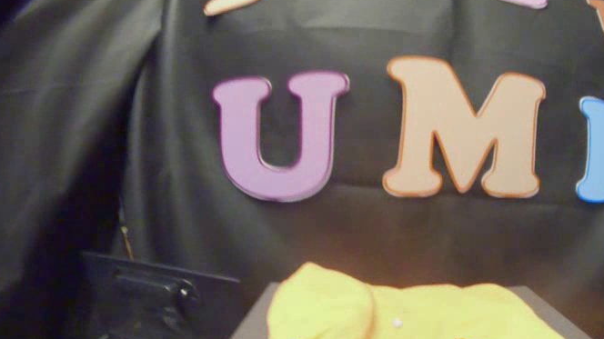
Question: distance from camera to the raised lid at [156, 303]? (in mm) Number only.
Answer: 412

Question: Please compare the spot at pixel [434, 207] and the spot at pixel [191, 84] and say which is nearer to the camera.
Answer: spot at pixel [434, 207]

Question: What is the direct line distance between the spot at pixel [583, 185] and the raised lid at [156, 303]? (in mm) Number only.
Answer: 904

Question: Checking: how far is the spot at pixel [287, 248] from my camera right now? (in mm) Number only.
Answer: 637

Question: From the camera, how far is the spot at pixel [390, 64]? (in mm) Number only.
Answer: 538

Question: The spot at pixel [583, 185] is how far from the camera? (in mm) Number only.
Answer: 444

